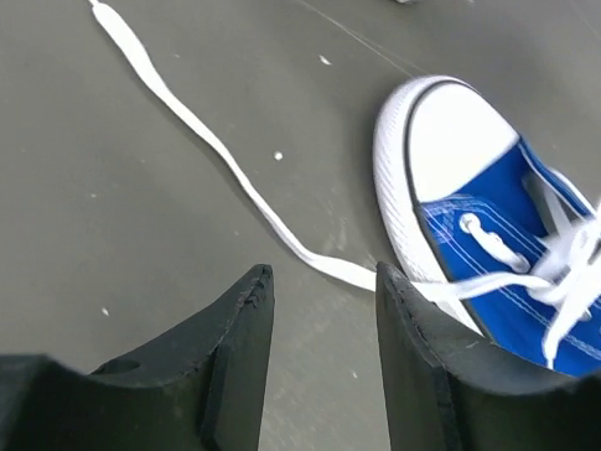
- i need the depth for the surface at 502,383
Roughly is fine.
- 6 centimeters, roughly.
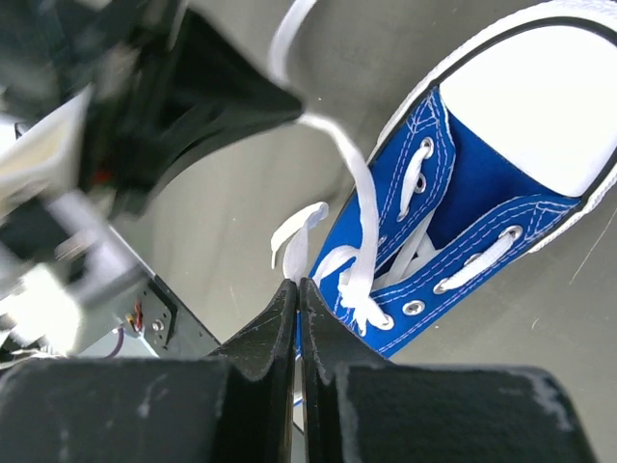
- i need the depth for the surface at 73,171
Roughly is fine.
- 13 centimeters, roughly.
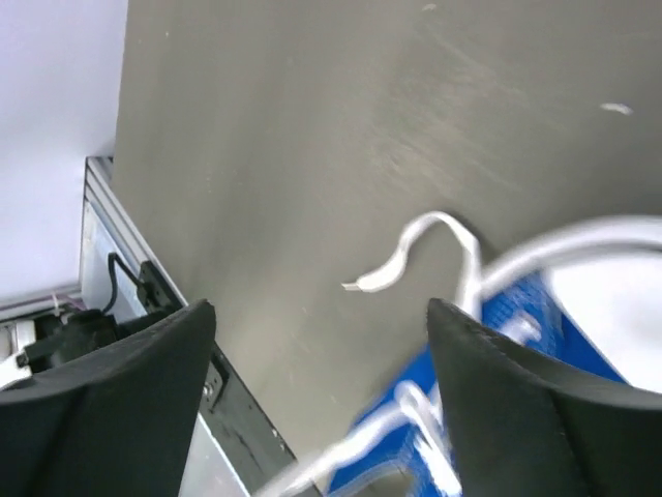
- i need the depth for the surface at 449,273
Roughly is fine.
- 24 centimeters, roughly.
